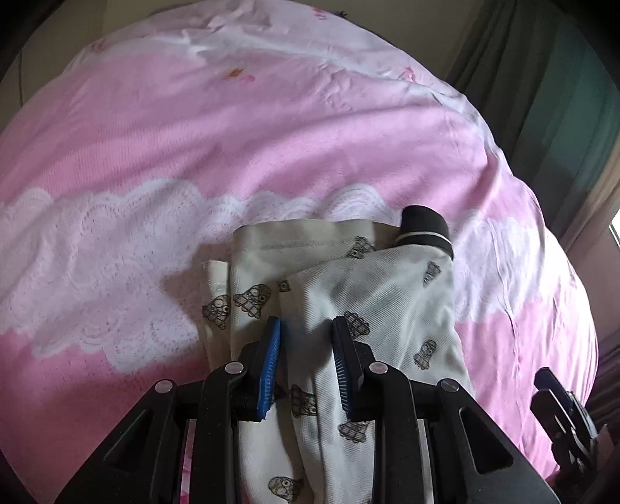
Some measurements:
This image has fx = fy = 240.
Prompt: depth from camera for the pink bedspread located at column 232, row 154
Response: 16.0 centimeters

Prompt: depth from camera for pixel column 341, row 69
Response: 26.3 centimeters

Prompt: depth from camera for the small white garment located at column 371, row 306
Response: 11.9 centimeters

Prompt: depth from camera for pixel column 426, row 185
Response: 20.5 centimeters

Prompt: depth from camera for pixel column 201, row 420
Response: 5.2 centimeters

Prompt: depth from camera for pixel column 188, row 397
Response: 6.6 centimeters

